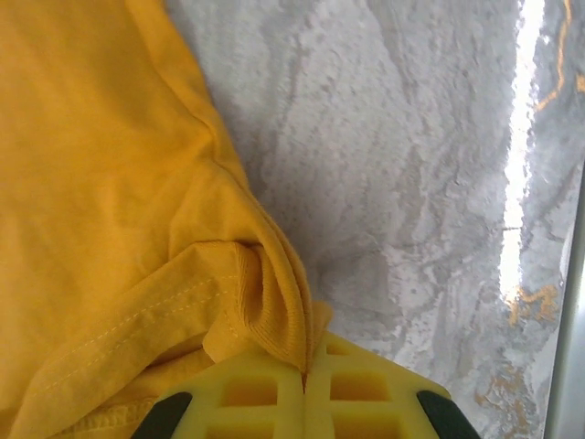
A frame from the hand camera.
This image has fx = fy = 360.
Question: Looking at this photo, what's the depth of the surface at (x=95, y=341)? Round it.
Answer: About 5 inches

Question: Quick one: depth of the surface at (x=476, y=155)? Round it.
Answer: About 5 inches

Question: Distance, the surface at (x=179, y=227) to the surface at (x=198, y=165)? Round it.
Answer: About 1 inch

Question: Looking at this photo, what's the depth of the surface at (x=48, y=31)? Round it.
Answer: About 5 inches

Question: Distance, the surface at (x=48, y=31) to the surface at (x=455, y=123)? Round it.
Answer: About 6 inches

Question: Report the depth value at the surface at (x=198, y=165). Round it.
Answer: About 5 inches

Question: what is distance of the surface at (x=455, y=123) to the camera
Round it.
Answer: About 5 inches

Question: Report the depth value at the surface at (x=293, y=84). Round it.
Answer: About 5 inches

